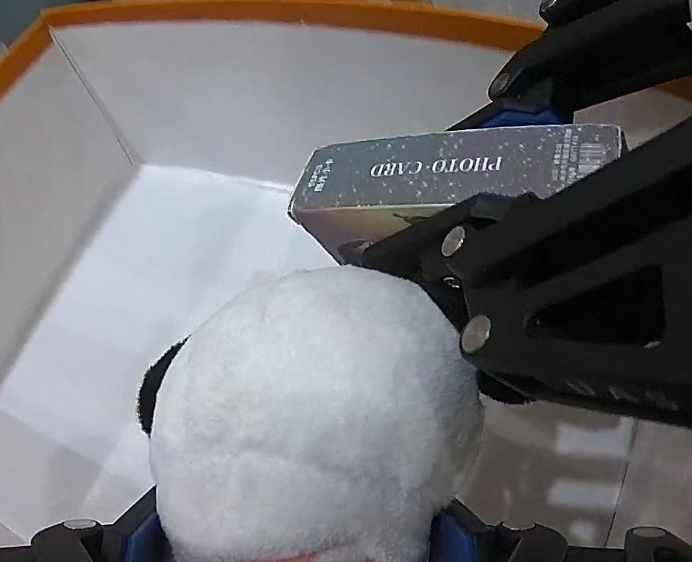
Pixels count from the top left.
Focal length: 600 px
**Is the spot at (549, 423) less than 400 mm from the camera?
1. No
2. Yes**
2.

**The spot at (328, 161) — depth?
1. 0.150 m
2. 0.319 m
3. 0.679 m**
1.

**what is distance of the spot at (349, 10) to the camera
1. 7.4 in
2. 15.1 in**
1.

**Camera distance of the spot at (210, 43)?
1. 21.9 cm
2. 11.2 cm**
1.

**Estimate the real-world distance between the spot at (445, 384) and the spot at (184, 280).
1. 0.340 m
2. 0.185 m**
2.

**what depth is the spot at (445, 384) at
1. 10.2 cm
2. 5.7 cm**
1.

